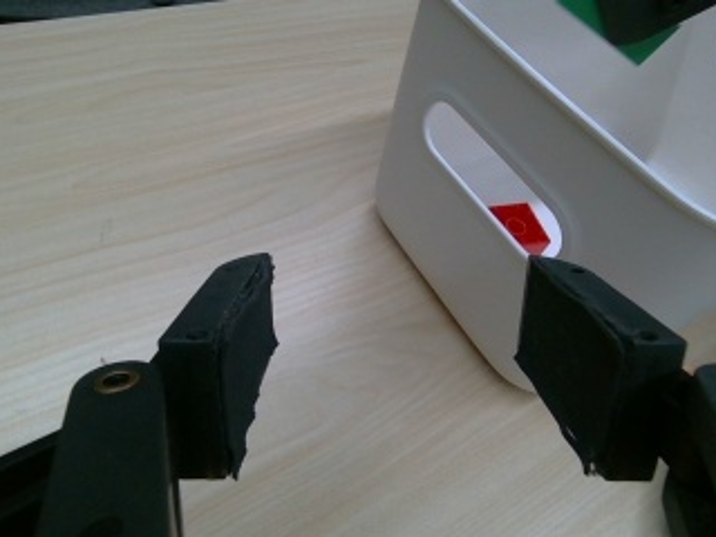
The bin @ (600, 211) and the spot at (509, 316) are 0.08 m apart.
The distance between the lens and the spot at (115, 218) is 0.28 m.
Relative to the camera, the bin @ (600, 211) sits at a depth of 0.16 m.
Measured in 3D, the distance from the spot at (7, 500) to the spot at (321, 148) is 0.30 m.
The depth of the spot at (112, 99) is 0.33 m.
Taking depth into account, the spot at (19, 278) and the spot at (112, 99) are 0.15 m apart.
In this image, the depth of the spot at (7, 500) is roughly 0.06 m.
